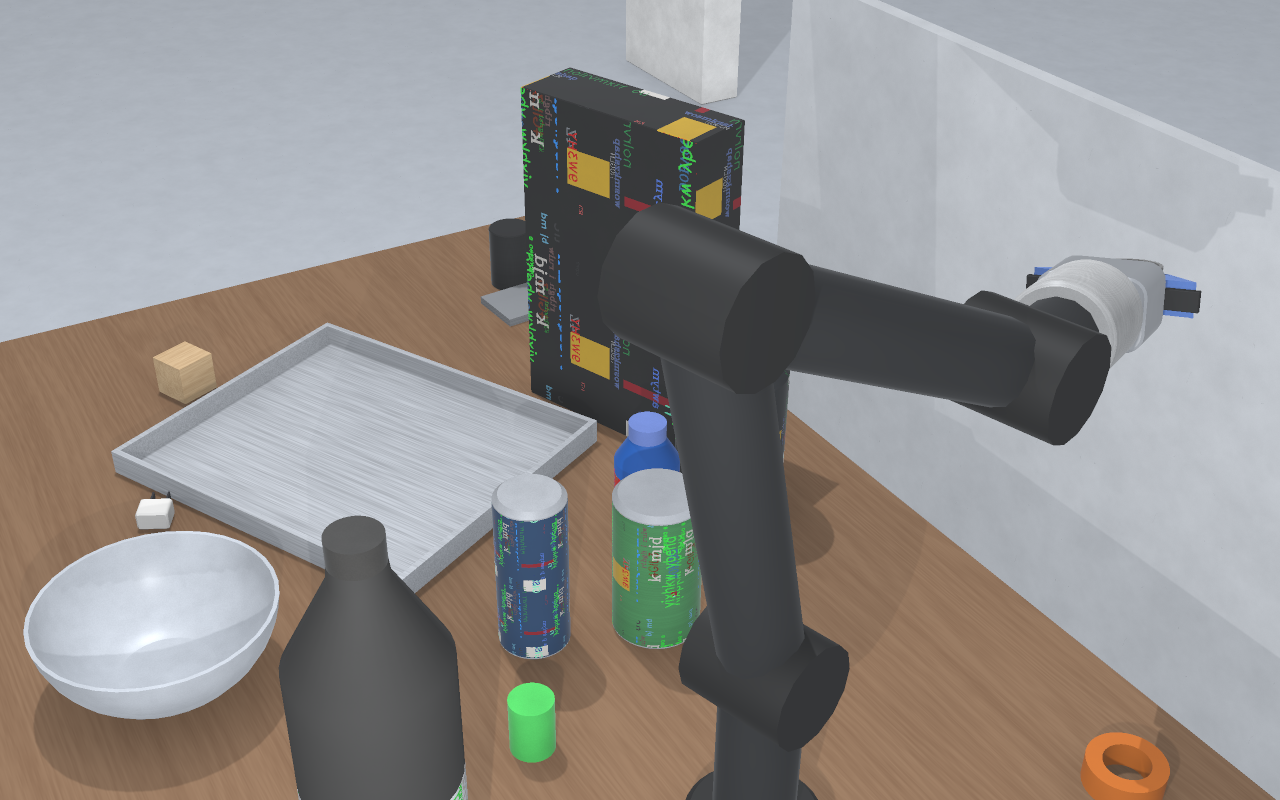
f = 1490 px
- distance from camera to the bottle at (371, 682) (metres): 0.71
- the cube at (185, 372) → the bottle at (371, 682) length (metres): 0.73
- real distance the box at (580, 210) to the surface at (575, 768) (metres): 0.48
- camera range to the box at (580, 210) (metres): 1.25
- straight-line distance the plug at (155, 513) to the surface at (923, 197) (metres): 0.91
